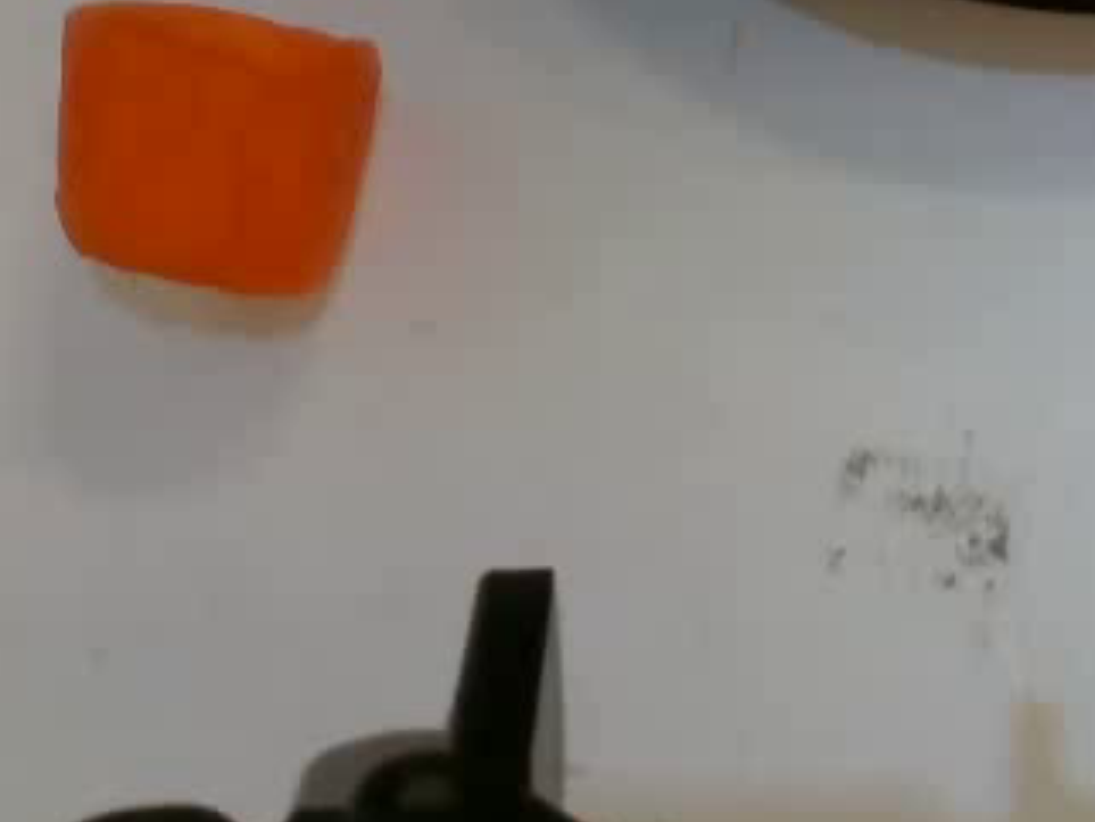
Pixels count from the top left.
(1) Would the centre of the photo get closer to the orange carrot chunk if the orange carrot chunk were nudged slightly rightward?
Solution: Yes
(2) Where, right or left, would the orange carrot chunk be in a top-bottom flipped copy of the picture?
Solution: Left
